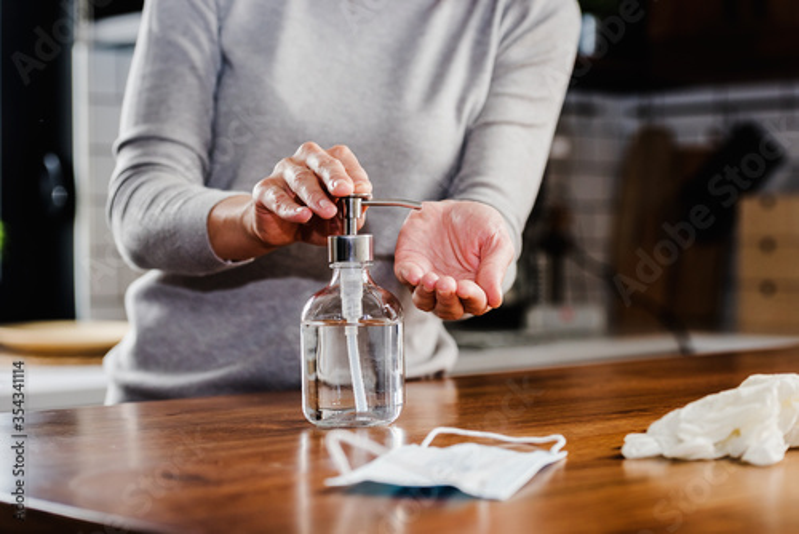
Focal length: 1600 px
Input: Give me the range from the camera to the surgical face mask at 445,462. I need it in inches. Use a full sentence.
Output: The surgical face mask at 445,462 lies at roughly 44.2 in from the camera.
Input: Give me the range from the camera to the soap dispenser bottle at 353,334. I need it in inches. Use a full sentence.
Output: The soap dispenser bottle at 353,334 lies at roughly 51.2 in from the camera.
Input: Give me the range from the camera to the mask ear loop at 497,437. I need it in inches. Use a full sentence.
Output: The mask ear loop at 497,437 lies at roughly 48.9 in from the camera.
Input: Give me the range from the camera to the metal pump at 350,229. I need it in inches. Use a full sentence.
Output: The metal pump at 350,229 lies at roughly 51.3 in from the camera.
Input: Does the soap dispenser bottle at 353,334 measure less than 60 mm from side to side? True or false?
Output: false
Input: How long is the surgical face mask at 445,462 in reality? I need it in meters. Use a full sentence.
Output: At its longest, the surgical face mask at 445,462 measures roughly 0.157 m.
